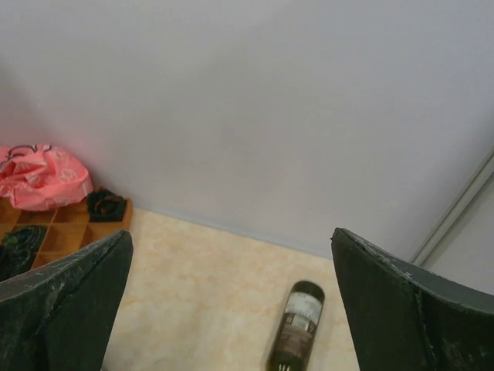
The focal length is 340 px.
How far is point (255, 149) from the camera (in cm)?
69.8
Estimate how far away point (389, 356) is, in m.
0.093
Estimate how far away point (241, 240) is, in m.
0.854
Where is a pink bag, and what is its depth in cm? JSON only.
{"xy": [32, 174], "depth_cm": 77.0}
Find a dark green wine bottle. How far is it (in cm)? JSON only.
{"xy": [299, 324], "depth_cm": 63.0}
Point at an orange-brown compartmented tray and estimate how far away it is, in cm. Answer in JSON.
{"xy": [73, 232], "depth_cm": 80.9}
